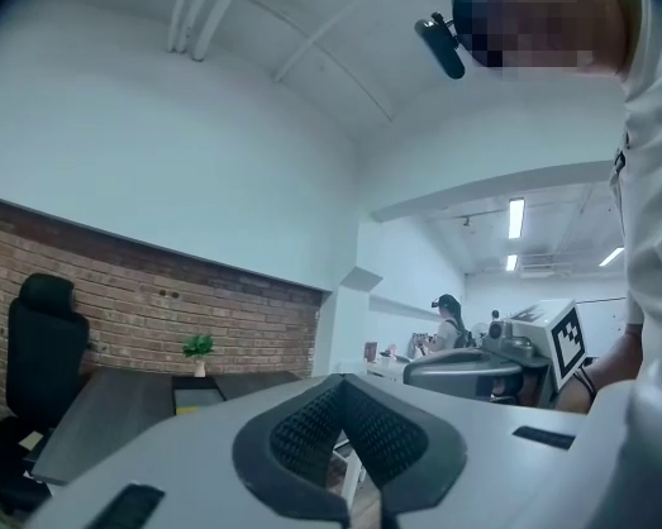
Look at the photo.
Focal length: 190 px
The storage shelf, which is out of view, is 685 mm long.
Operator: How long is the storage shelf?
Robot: 685 mm
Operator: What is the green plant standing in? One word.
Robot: Vase
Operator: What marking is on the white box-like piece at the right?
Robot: It has a black and white square marker pattern.
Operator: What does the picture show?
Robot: A wide-angle view from a gripper in a bright room with a brick wall, a dark desk with a plant, a black office chair and people on the right.
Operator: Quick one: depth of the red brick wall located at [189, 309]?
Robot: 3.1ft
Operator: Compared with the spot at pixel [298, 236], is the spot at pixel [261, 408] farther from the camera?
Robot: nope
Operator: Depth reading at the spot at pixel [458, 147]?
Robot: 3.8ft
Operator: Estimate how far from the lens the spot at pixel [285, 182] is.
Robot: 4.4ft
